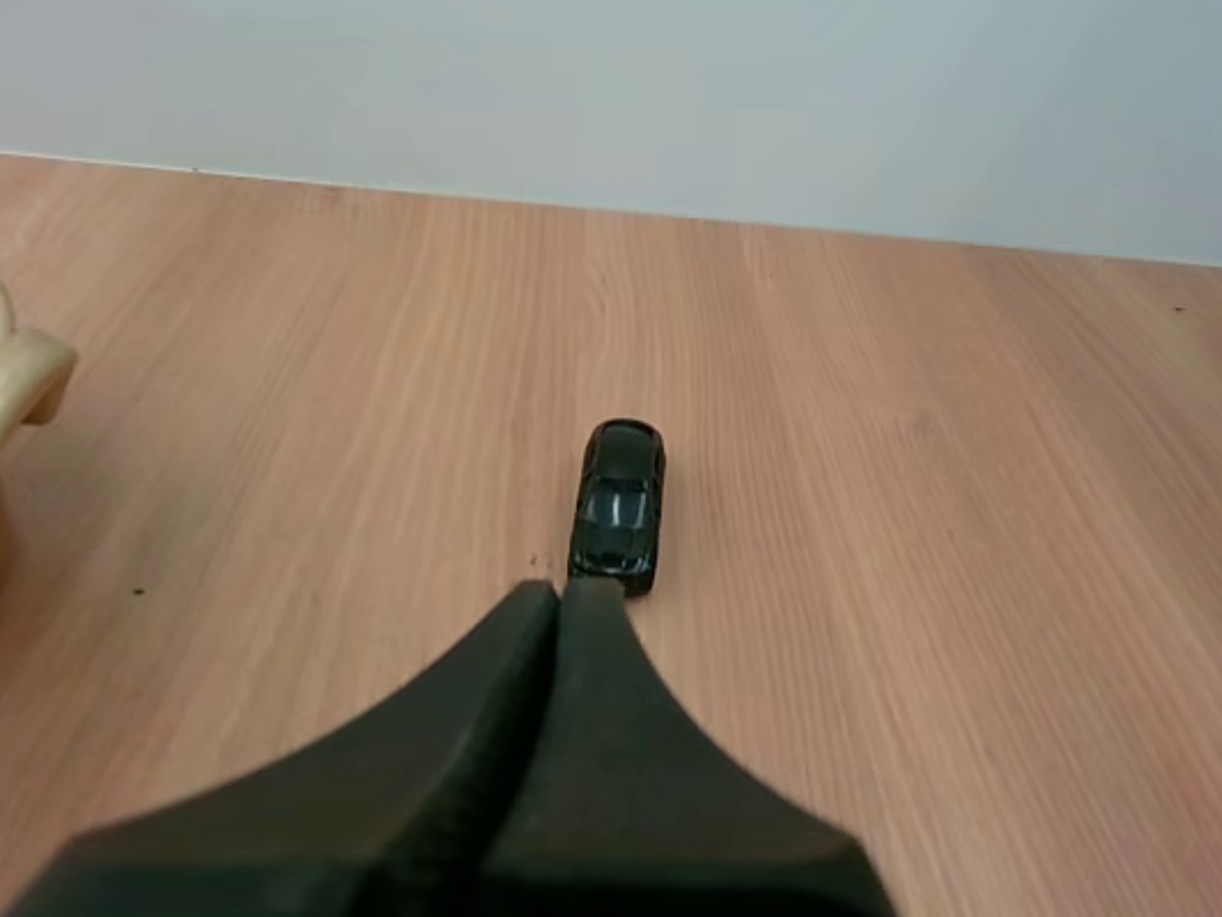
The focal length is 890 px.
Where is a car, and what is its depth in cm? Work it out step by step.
Pixel: (623, 469)
Edge pixels: (577, 499), (661, 511)
Apparent span = √((661 - 577)² + (511 - 499)²) = 85 px
True span ≈ 2.7 cm
Depth = focal length × true span / apparent span = 890 × 2.7 / 85 = 28.3 cm
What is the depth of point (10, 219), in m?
0.398
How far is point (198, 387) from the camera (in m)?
0.325
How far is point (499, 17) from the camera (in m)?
0.419
